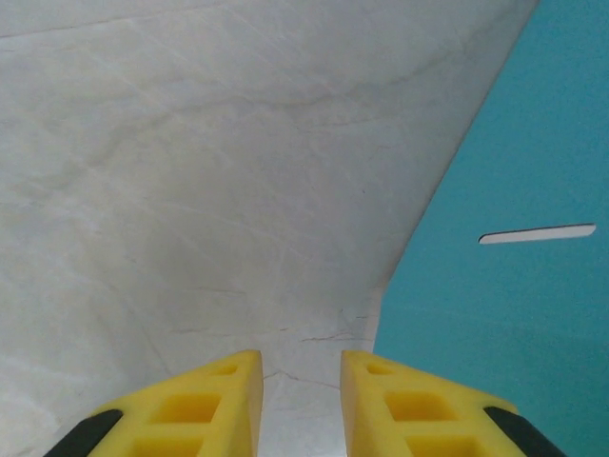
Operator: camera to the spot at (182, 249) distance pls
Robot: 15.2 centimetres.
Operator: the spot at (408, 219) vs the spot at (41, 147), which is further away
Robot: The spot at (408, 219).
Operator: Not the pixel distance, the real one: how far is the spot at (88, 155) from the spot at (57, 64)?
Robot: 3.9 centimetres.
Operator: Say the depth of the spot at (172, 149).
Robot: 15.5 centimetres.
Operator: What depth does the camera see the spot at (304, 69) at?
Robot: 17.5 centimetres.
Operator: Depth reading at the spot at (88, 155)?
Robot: 14.6 centimetres.
